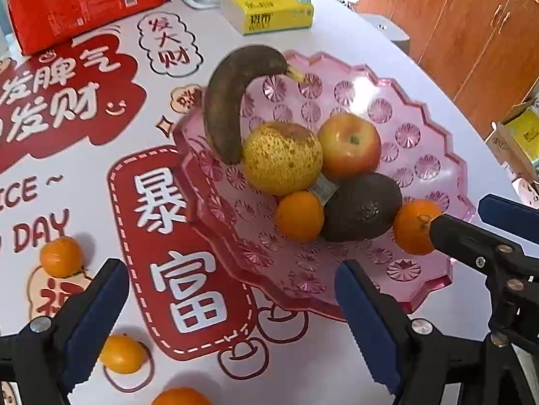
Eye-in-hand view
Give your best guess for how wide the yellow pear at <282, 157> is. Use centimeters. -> 6.9 cm
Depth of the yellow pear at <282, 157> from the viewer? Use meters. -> 0.237 m
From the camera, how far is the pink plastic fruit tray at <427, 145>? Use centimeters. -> 26.9 cm
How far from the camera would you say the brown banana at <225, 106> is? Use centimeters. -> 24.6 cm
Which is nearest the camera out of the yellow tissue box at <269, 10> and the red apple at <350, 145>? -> the red apple
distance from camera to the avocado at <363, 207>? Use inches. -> 9.0 in
